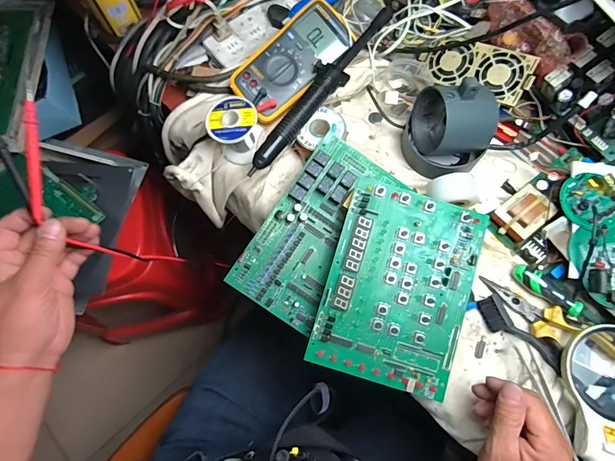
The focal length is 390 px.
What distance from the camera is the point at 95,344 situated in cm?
108.1

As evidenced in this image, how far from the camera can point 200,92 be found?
22.16 inches

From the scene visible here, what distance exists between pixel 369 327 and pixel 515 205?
232mm

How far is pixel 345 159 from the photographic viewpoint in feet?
1.611

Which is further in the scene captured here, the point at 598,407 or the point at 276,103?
the point at 276,103

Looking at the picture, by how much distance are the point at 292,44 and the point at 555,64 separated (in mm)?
329

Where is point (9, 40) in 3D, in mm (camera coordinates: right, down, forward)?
(-528, -337, 685)

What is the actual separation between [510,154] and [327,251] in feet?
0.924

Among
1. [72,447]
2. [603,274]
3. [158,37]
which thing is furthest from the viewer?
[72,447]

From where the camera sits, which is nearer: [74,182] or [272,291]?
[272,291]

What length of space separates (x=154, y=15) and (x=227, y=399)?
569mm

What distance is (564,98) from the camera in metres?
0.479

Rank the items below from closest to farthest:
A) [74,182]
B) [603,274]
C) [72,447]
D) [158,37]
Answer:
[603,274] < [158,37] < [74,182] < [72,447]

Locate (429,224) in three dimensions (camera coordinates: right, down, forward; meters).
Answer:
(0.141, -0.007, 0.446)

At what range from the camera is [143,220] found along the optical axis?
74.1 centimetres

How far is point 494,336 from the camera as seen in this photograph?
0.449 meters

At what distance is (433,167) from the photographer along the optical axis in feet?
1.684

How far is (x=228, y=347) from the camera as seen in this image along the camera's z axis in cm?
63.4

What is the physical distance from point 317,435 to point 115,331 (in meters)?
0.698

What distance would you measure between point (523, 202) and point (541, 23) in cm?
21.7

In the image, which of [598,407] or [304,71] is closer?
[598,407]

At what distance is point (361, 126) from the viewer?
0.546 m

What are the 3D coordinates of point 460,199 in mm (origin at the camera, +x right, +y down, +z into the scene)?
(182, -36, 460)
